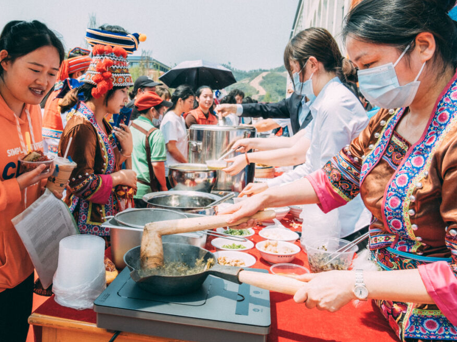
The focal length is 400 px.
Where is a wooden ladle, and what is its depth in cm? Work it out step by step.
Location: (183, 227)
Opposite edges: (140, 246), (274, 210)
Span in pixels = √((274 − 140)² + (246 − 210)²) = 139 px
Real span ≈ 40.4 cm
Depth = focal length × real span / span in pixels = 400 × 40.4 / 139 = 116.3 cm
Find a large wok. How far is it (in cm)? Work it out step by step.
Location: (199, 278)
Opposite edges: (127, 265), (302, 284)
Span in pixels = √((302 − 127)² + (284 − 265)²) = 176 px
Real span ≈ 45.9 cm
Depth = focal length × real span / span in pixels = 400 × 45.9 / 176 = 104.3 cm
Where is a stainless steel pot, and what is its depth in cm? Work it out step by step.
Location: (135, 234)
Opposite edges: (109, 234), (205, 232)
Span in pixels = √((205 − 109)² + (234 − 232)²) = 96 px
Real span ≈ 31.2 cm
Depth = focal length × real span / span in pixels = 400 × 31.2 / 96 = 130.0 cm
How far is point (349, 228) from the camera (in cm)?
166.1
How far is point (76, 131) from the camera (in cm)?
175.7
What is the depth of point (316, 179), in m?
1.328
